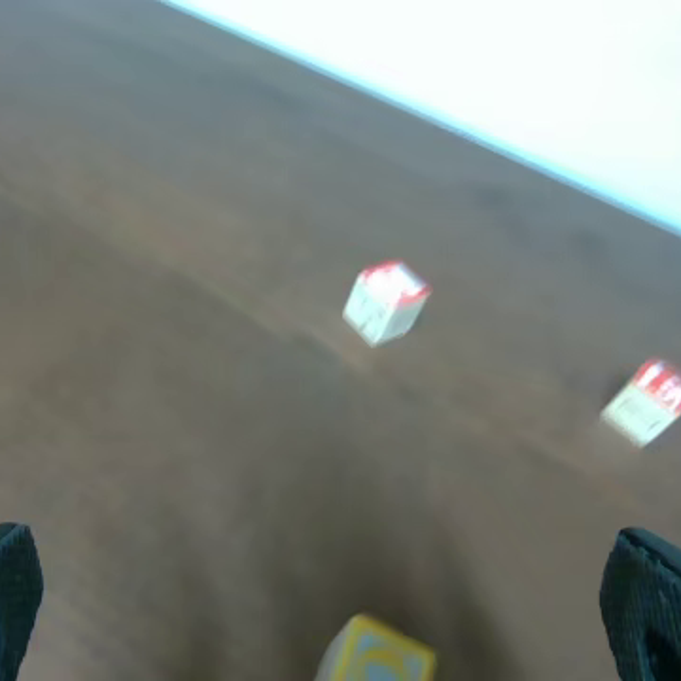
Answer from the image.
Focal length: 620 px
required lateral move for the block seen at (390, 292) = right
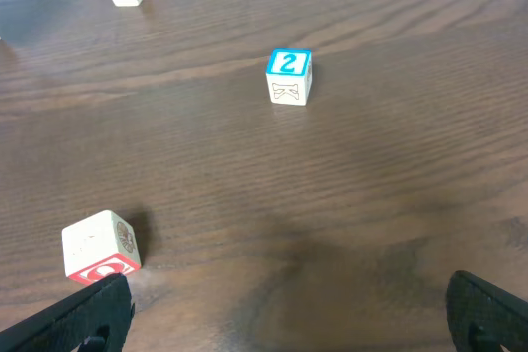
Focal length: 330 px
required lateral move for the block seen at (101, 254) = left
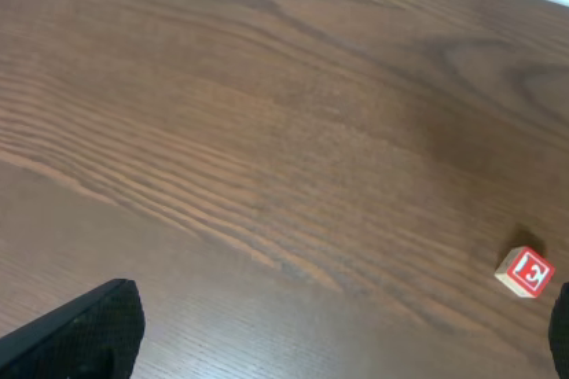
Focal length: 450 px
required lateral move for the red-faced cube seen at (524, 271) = right
